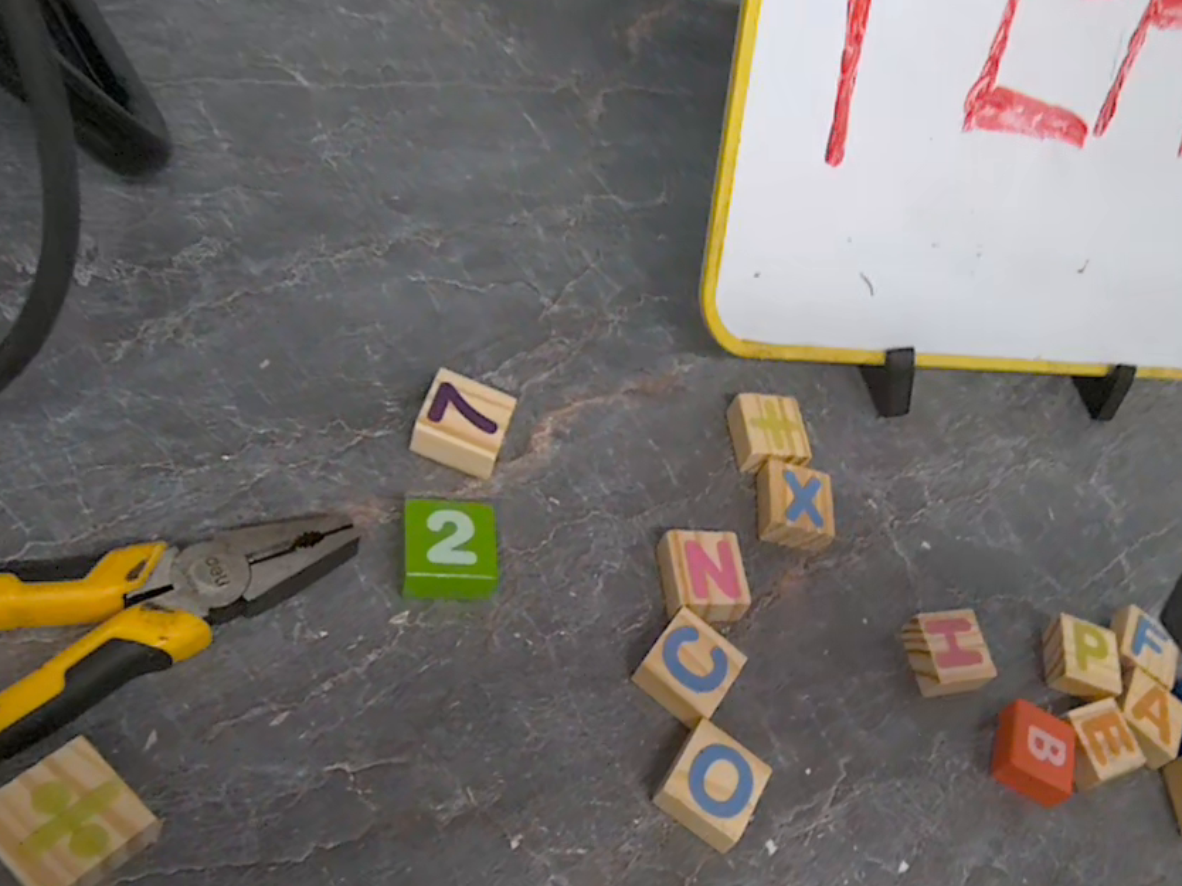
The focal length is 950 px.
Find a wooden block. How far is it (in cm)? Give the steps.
Pixel: (64, 821)
Edges: (23, 774), (112, 879)
Apparent size = √((112 - 23)² + (879 - 774)²) = 138 px
Physical size ≈ 3.3 cm
Distance = focal length × physical size / apparent size = 950 × 3.3 / 138 = 22.7 cm
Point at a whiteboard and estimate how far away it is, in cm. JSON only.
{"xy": [971, 200], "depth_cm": 41.8}
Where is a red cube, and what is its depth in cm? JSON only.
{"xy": [1038, 750], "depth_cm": 37.9}
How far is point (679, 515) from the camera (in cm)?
38.1
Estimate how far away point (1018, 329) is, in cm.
46.5
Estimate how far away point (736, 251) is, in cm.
37.6
